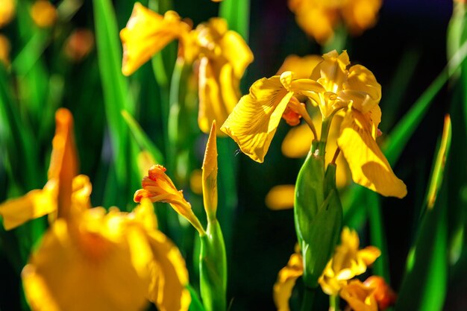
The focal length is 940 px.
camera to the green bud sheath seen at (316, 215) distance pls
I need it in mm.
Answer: ~438 mm
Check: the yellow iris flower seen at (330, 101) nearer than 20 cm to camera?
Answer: no
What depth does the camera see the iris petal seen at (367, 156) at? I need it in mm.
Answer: ~428 mm
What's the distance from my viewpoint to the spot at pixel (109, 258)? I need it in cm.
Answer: ~39.4 cm
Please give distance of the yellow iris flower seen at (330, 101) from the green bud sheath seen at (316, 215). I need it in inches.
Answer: ~2.1 in
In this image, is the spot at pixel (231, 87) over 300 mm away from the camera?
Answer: yes
